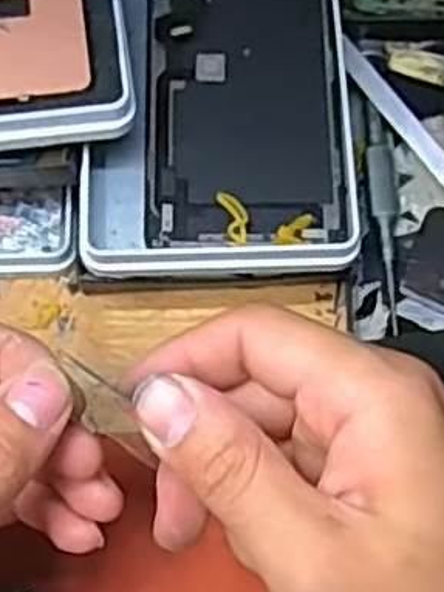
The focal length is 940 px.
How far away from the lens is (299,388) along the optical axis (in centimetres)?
24.3

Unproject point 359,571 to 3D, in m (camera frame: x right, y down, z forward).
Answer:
(0.032, 0.065, 0.217)

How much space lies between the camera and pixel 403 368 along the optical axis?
235mm

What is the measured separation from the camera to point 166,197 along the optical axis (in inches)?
13.85

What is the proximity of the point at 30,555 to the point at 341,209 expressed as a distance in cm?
16.8

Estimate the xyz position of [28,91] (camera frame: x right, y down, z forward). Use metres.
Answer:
(-0.066, -0.069, 0.326)

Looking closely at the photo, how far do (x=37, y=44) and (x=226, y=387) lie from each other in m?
0.15

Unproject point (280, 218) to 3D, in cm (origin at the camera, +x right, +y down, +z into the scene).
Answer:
(2.2, -2.8, 35.0)

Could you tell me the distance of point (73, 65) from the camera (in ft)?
1.08

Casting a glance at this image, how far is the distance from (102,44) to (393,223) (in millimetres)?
132

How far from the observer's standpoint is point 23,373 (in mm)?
252

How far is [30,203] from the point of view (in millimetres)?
373

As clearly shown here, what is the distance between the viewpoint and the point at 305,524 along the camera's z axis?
220 millimetres

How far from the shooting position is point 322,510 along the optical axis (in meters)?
0.23

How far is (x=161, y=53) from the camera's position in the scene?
37.5cm
